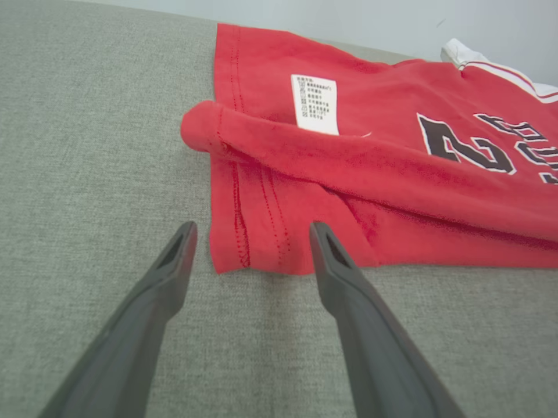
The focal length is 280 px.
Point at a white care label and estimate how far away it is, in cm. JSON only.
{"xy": [313, 90], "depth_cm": 13.5}
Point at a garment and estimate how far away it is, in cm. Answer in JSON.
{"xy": [445, 183], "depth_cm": 14.7}
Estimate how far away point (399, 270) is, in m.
0.136
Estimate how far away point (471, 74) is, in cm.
26.4
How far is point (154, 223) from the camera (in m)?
0.129
